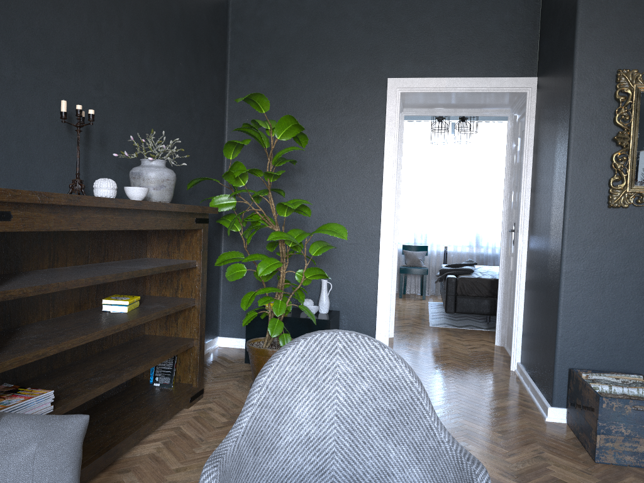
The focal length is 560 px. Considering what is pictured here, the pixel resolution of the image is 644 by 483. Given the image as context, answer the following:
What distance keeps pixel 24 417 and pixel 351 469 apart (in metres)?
0.83

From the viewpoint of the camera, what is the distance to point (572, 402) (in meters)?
3.13

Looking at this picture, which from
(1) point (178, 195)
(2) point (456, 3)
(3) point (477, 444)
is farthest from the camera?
(2) point (456, 3)

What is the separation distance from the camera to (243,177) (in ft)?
11.5

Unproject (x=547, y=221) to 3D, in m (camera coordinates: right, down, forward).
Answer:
(1.48, -0.19, 3.65)

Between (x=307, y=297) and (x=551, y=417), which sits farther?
(x=307, y=297)

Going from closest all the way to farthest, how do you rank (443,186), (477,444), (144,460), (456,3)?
(144,460) → (477,444) → (456,3) → (443,186)

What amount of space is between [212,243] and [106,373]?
2134mm

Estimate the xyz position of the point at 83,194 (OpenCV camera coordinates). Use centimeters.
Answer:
(-109, -26, 255)

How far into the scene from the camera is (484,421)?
322 centimetres

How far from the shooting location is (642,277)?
124 inches

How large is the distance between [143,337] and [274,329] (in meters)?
0.79

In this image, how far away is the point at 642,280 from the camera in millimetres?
3160

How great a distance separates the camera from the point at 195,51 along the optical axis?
409cm

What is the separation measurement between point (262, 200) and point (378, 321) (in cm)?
139

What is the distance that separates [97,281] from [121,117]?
1232 millimetres

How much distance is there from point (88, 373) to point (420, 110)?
393cm

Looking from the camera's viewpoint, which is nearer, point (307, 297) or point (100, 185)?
point (100, 185)

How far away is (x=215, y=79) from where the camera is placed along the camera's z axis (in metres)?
4.48

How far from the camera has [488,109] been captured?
523 cm

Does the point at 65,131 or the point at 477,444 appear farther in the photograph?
the point at 477,444

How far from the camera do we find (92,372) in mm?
2576

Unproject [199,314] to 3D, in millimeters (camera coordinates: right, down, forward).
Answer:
(-727, 383, 3316)
